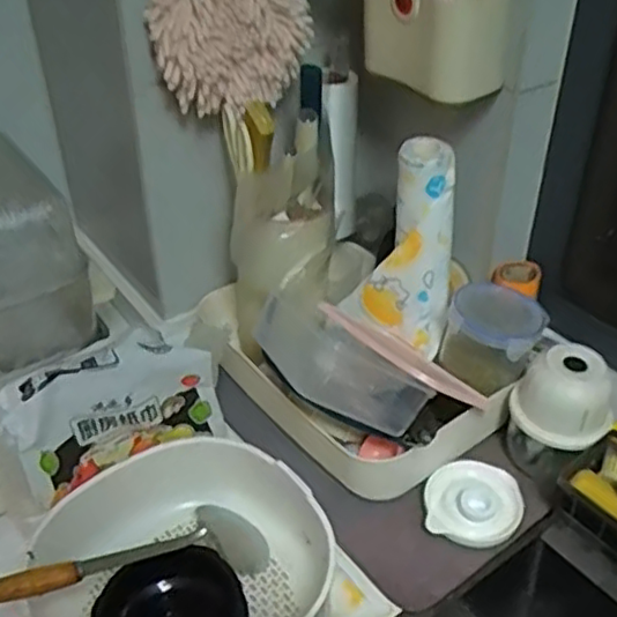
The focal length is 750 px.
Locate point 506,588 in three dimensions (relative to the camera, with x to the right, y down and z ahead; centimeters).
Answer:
(20.8, 29.3, 78.6)

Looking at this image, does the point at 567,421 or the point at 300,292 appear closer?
the point at 567,421

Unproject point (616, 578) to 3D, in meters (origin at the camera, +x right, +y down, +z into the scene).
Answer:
(0.287, 0.251, 0.695)

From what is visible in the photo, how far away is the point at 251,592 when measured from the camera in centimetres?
68.2

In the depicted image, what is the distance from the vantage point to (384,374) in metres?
0.894

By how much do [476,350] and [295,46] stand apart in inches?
14.68

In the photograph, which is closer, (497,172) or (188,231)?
(497,172)

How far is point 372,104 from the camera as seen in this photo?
89.4 centimetres

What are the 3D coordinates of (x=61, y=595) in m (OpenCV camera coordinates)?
(-0.213, 0.248, 0.658)

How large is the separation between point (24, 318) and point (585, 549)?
0.597 meters

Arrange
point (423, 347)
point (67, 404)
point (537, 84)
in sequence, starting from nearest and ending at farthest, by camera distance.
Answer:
point (67, 404) → point (537, 84) → point (423, 347)

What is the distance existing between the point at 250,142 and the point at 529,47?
0.296m

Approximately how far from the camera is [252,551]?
2.282ft

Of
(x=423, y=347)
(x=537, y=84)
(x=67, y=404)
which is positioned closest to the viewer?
(x=67, y=404)

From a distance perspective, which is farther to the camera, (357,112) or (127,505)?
(357,112)

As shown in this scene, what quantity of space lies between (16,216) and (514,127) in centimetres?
50.5

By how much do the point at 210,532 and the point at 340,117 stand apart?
19.00 inches

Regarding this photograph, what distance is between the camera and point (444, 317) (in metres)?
0.834

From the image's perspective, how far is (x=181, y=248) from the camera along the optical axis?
91.6 centimetres

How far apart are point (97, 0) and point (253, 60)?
423mm

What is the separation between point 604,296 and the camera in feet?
3.431

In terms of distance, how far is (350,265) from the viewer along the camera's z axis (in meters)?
1.024

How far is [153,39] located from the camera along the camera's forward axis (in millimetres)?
725
